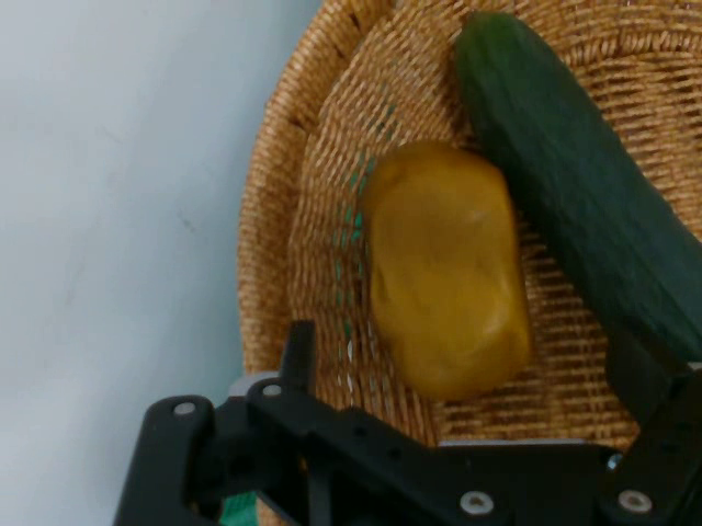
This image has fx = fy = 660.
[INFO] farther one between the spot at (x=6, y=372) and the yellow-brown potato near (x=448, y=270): the spot at (x=6, y=372)
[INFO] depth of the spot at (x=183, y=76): 32 cm
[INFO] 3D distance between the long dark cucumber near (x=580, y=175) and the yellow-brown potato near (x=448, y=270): 5 cm
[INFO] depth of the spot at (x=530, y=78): 22 cm
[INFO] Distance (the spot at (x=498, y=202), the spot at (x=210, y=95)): 17 cm
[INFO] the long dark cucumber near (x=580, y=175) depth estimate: 21 cm
